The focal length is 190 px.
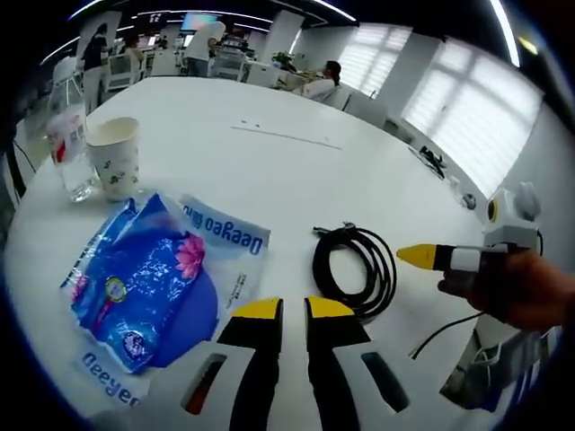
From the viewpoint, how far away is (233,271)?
155 millimetres

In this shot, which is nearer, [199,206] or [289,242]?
[199,206]

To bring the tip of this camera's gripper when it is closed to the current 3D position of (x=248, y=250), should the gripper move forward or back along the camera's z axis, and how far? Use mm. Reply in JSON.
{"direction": "forward", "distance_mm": 43}

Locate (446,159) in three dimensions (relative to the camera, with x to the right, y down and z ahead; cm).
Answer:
(191.5, -68.3, 173.2)

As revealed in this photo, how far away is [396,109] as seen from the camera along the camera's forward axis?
2353 mm

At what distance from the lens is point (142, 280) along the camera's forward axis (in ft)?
0.340

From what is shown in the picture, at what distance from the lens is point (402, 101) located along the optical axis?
223.1cm

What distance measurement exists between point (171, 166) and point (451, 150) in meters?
2.693

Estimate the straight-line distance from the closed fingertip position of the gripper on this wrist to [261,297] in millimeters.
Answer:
51

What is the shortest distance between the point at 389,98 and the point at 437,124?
101.0 cm

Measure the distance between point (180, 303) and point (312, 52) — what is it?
6457mm

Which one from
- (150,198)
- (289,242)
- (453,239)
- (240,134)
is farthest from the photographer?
(453,239)

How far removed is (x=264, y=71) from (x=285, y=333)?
323.7cm

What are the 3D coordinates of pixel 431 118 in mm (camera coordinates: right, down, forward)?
(1892, -1305, 1854)

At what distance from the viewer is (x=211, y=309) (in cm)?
12.6

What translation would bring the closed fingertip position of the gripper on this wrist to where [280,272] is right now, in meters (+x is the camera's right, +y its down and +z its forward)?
(-0.011, 0.008, 0.061)

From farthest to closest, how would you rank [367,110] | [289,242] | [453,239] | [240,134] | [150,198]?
[367,110] → [453,239] → [240,134] → [289,242] → [150,198]

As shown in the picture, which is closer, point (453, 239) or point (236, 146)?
point (236, 146)

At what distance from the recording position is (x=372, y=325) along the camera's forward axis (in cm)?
17.3

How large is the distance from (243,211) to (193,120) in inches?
10.79

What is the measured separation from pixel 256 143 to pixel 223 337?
34.2cm

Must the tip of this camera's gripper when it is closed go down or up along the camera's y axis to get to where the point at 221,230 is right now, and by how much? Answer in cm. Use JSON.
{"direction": "up", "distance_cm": 3.6}

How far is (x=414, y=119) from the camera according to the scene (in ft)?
6.918

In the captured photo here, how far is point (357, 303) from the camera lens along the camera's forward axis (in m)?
0.177

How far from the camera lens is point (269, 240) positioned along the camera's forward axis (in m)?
0.207

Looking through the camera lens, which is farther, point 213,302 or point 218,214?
point 218,214

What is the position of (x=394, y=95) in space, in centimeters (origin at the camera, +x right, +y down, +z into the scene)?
(164.0, -192.3, 232.5)
